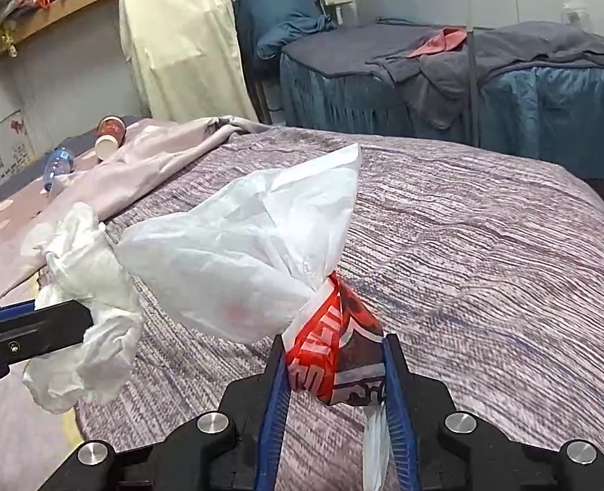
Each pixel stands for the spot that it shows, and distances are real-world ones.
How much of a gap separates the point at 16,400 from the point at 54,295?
208 mm

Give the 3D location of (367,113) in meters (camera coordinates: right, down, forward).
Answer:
(0.170, -0.351, 1.026)

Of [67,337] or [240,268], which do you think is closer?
[240,268]

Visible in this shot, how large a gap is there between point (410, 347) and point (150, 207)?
464mm

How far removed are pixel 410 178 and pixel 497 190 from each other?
8.5cm

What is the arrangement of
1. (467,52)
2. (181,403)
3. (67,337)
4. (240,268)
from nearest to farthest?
(240,268) → (67,337) → (181,403) → (467,52)

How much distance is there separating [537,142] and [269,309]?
801 mm

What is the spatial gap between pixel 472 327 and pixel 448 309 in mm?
20

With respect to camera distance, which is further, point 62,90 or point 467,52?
point 62,90

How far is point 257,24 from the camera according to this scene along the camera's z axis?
206.6cm

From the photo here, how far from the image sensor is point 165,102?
1500 mm

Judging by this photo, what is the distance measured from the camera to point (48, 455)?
21.0 centimetres

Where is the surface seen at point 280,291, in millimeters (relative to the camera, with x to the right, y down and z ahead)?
(-6, 13, 116)

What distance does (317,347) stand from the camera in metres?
0.109

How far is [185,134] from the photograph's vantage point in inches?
30.12

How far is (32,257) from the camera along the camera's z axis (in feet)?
1.759

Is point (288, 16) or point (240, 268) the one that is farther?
point (288, 16)

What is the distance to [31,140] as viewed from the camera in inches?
72.37

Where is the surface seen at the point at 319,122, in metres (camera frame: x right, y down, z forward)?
(0.066, -0.489, 1.561)

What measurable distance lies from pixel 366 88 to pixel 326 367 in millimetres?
961

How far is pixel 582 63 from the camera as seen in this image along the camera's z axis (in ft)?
2.229

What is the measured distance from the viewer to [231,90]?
153.7cm

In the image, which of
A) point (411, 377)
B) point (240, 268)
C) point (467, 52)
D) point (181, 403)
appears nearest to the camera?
point (411, 377)
